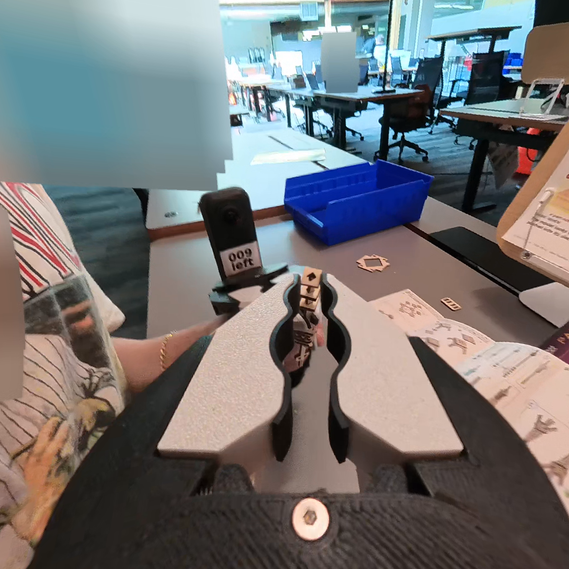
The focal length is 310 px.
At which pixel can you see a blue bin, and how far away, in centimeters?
(357, 199), 63.3 centimeters

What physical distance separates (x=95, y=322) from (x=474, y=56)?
5.131m

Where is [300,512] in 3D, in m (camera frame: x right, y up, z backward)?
(0.003, -0.038, -0.049)

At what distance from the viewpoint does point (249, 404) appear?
0.236ft

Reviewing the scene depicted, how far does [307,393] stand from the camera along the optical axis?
37.4cm

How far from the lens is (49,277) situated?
262mm

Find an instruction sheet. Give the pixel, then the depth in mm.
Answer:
[520, 386], 296 mm

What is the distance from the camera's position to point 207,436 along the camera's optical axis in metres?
0.065

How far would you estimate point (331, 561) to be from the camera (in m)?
0.042

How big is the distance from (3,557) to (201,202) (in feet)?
0.878

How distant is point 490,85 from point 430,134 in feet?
3.681

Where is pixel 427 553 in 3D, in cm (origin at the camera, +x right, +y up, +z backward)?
(2.1, -4.0, -4.1)

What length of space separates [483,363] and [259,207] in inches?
26.01

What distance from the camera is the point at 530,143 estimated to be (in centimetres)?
162.0

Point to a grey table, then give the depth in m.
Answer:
(189, 274), 0.637 m

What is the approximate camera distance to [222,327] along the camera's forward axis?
0.324 ft

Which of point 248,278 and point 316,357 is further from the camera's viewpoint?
point 316,357

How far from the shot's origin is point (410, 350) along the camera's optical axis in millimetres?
85

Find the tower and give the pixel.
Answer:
(303, 346)

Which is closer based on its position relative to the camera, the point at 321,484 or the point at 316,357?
the point at 321,484
